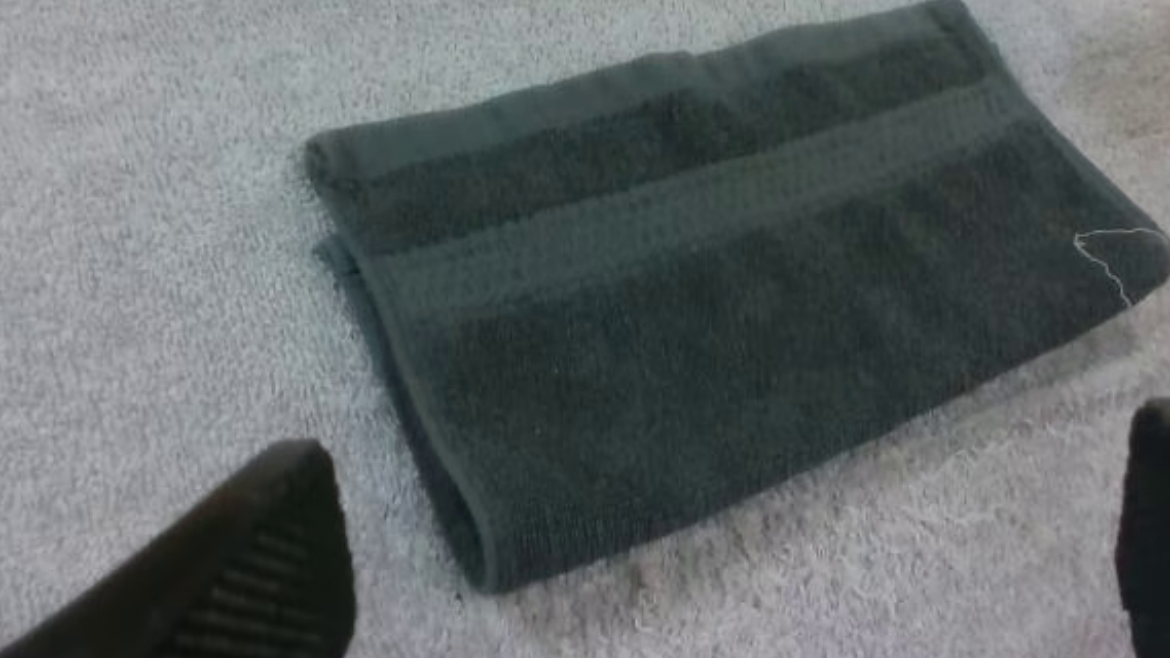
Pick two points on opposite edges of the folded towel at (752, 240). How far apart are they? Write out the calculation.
Real size ~ 14.6 cm
Opposite edges: (682, 53), (833, 456)
Apparent size = sqrt((833 - 682)**2 + (456 - 53)**2) = 430 px
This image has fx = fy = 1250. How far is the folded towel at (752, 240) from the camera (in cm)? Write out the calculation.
Distance = focal length * real size / apparent size = 1250 * 14.6 / 430 = 42.4 cm
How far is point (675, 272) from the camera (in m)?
0.40
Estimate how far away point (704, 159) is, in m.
0.42
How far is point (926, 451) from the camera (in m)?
0.41
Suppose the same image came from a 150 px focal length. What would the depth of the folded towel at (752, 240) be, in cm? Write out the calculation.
Distance = focal length * real size / apparent size = 150 * 14.6 / 430 = 5.1 cm
